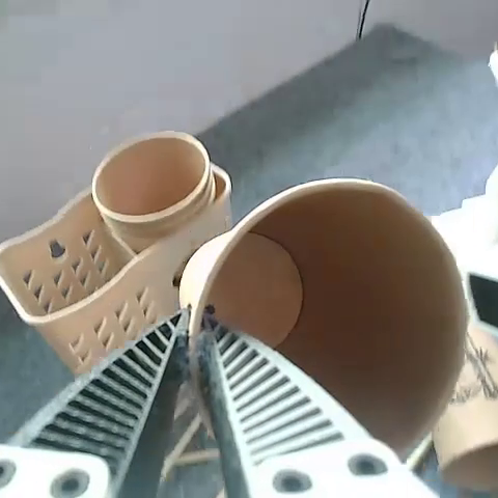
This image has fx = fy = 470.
(1) If the tan paper cup near (x=153, y=184) drifted to the right in the image, would it gain clearance from the brown paper cup near (x=488, y=430)?
A. no
B. yes
Solution: A
(2) Is the horizontal gap from the basket near (x=75, y=282) to the right edge bigger than half the image width?
A. yes
B. no
Solution: A
(3) If x runs from the photo's left edge rightward, is the brown paper cup near (x=488, y=430)'s x minus the tan paper cup near (x=153, y=184)'s x positive?
A. no
B. yes
Solution: B
